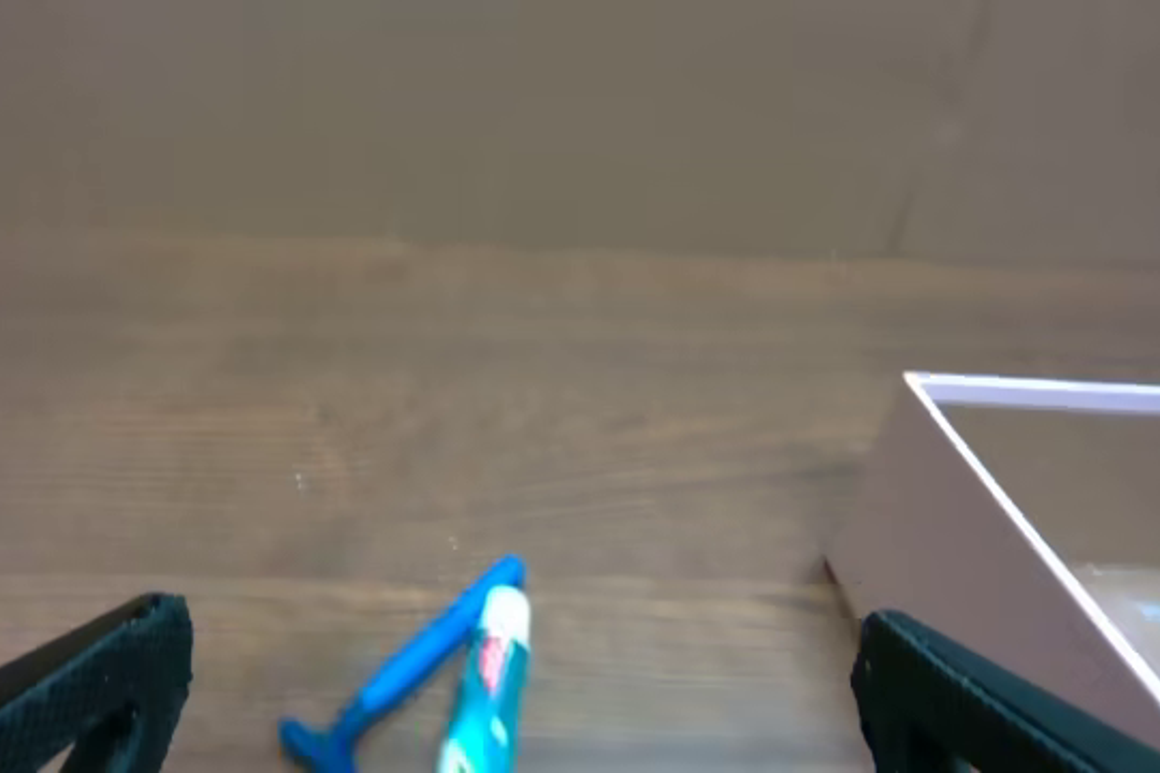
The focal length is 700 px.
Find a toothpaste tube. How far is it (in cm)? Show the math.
Pixel: (482, 737)
Edges: (462, 676), (520, 690)
Apparent size = √((520 - 462)² + (690 - 676)²) = 60 px
Actual size ≈ 2.1 cm
Depth = focal length × actual size / apparent size = 700 × 2.1 / 60 = 24.5 cm
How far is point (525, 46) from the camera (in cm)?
51.2
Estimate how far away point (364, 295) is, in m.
0.512
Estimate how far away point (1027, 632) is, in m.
0.199
